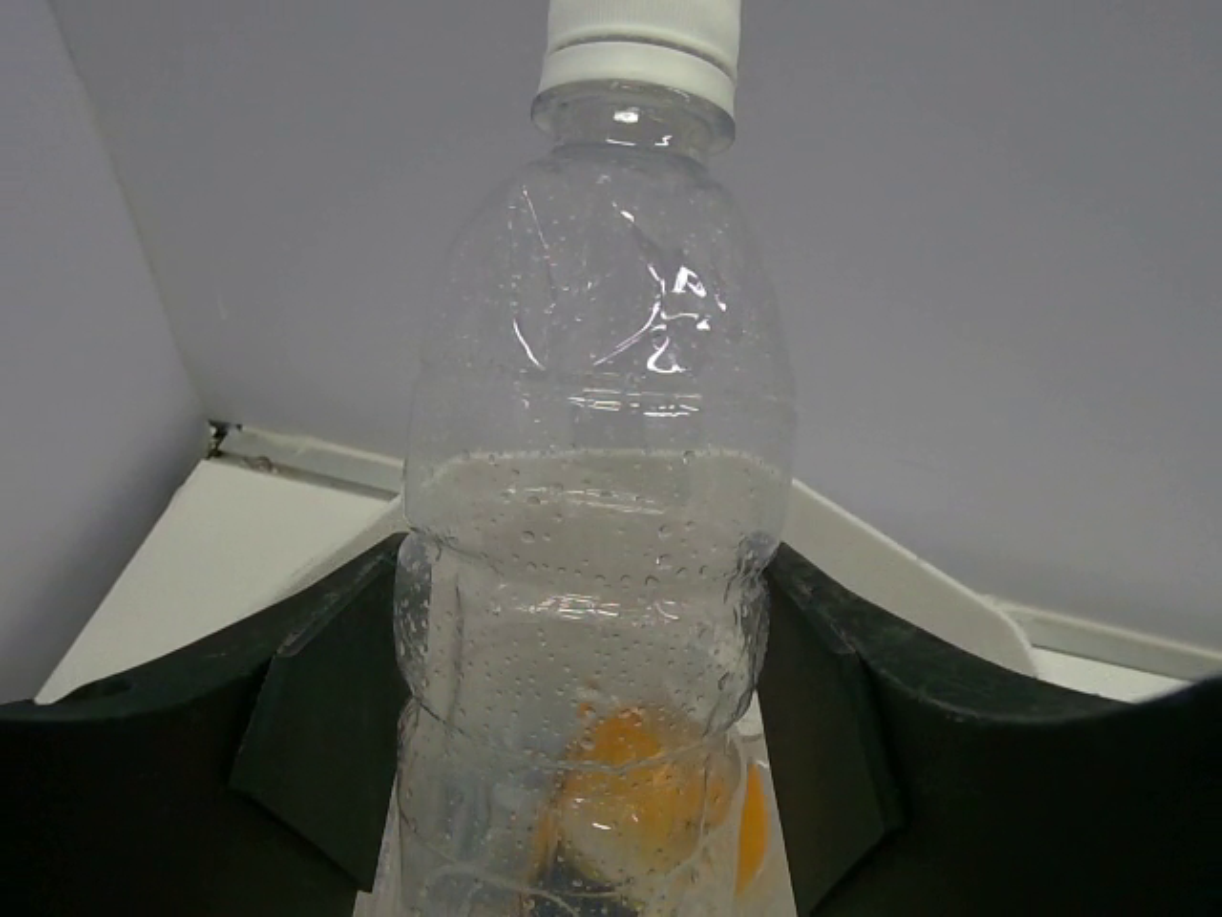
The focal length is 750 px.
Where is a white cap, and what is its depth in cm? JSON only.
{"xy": [669, 42], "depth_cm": 10.9}
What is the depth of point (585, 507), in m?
0.111
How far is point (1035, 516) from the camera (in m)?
0.495
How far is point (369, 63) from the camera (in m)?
0.339
